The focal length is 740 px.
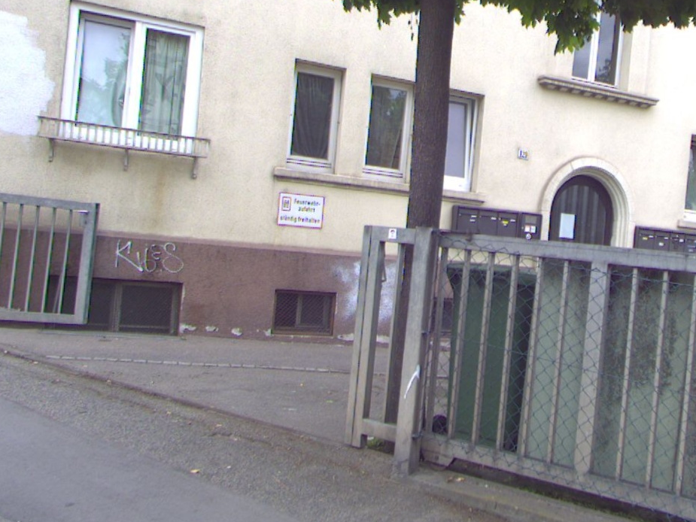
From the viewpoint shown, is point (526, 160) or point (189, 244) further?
point (526, 160)

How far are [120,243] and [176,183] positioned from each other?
78 centimetres

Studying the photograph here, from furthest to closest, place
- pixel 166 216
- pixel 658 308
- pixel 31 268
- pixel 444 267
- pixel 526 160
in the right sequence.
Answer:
pixel 526 160
pixel 166 216
pixel 31 268
pixel 444 267
pixel 658 308

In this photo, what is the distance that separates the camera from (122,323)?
7.87 meters

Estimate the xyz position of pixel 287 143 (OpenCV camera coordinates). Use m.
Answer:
(-0.62, -1.22, 8.12)

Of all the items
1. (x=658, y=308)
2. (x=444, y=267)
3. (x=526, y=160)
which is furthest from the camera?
(x=526, y=160)

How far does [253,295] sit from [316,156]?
5.45ft

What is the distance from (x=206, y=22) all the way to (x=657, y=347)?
602 centimetres

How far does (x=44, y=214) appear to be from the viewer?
756 centimetres

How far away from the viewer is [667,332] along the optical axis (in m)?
3.15

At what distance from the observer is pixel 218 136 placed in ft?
26.0

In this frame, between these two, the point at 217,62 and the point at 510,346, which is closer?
the point at 510,346

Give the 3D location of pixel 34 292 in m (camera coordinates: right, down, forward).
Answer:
(-2.85, 0.27, 7.46)

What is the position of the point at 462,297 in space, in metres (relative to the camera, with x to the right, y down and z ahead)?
(0.62, 0.19, 3.99)

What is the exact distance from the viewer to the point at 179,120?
793 centimetres

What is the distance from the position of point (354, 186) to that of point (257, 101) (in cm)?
133

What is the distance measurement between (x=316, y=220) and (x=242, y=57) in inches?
70.7

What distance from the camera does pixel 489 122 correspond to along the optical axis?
8728 mm

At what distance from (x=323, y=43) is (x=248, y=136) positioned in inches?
50.1

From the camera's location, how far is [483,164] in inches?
344

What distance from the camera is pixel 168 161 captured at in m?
7.80

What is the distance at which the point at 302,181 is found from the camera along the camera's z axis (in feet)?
26.7

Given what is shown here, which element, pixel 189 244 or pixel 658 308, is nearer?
pixel 658 308
